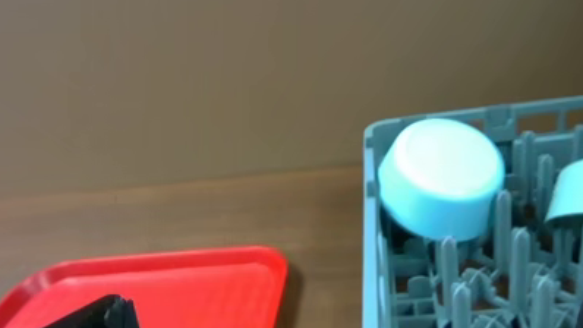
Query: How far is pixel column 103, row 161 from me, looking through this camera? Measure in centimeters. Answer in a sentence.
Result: The scene depth at pixel column 103, row 161 is 73.4 centimetres.
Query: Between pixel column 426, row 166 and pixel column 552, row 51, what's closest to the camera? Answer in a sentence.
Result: Between pixel column 426, row 166 and pixel column 552, row 51, the one closer to the camera is pixel column 426, row 166.
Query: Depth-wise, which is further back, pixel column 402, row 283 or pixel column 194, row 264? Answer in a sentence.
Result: Between pixel column 194, row 264 and pixel column 402, row 283, the one that lies farther from the camera is pixel column 194, row 264.
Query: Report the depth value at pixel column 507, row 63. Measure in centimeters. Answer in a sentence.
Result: From where the picture was taken, pixel column 507, row 63 is about 56.7 centimetres away.
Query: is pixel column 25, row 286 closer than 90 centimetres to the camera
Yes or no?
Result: Yes
